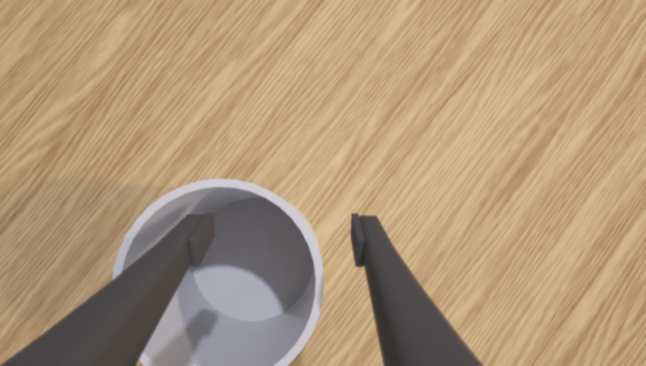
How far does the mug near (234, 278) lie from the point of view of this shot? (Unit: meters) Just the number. 0.216
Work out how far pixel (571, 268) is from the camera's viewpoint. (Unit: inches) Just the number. 8.9
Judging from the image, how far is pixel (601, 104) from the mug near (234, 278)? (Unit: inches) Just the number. 9.9
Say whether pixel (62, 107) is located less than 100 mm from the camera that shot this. no
